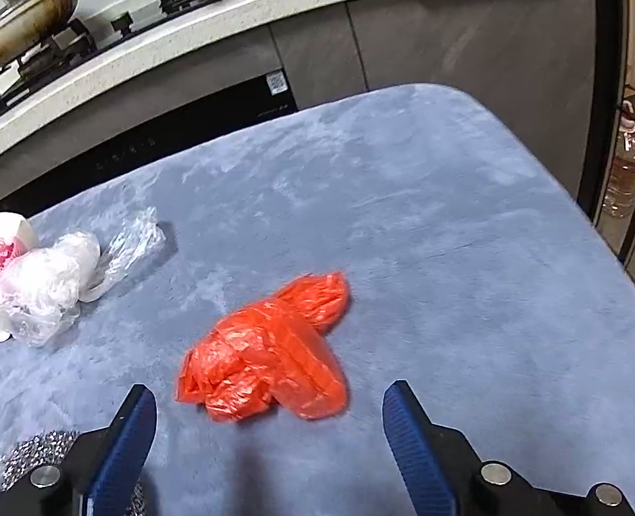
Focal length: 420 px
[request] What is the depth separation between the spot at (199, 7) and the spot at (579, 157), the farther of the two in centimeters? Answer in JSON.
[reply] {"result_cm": 25.8}
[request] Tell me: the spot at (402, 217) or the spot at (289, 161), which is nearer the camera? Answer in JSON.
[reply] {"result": "spot at (402, 217)"}
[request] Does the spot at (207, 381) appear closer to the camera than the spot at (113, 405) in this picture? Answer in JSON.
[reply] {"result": true}
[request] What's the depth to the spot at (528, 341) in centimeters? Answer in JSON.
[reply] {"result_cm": 17.3}
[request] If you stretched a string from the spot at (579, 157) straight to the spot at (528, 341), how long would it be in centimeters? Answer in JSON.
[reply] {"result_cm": 88.8}
